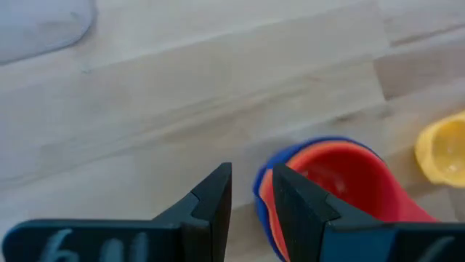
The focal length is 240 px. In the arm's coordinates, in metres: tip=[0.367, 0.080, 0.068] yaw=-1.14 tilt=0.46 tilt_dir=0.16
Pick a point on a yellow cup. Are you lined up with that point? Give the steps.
Yellow cup: at (439, 148)
Going straight down, the gripper lands at: (234, 166)
Error right in the picture ≈ 0.174 m
Error up in the picture ≈ 0.015 m
Picture right, in the arm's axes = (cos(yaw), sin(yaw)) = (cos(-1.14), sin(-1.14)) = (0.418, -0.909)
Picture up, in the arm's axes = (-sin(yaw), cos(yaw)) = (0.909, 0.418)
Move = error right × picture right + error up × picture up = 0.174 × (0.418, -0.909) + 0.015 × (0.909, 0.418) = (0.086, -0.152) m
New position = tip + move = (0.367, 0.080) + (0.086, -0.152) = (0.453, -0.072) m
Distance to move = √(0.086² + (-0.152)²) = 0.175 m
Lined up (within 0.02 m)? 0.175 ≥ 0.02, so no
